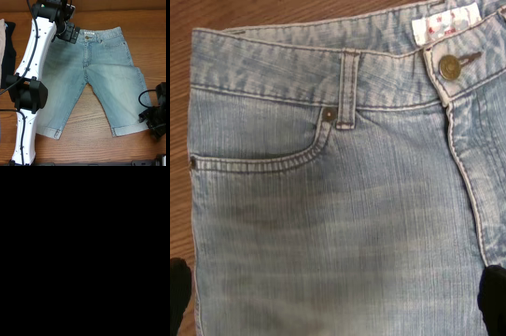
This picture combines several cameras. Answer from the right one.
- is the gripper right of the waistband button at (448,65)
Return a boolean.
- false
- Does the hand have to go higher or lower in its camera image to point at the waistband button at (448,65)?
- up
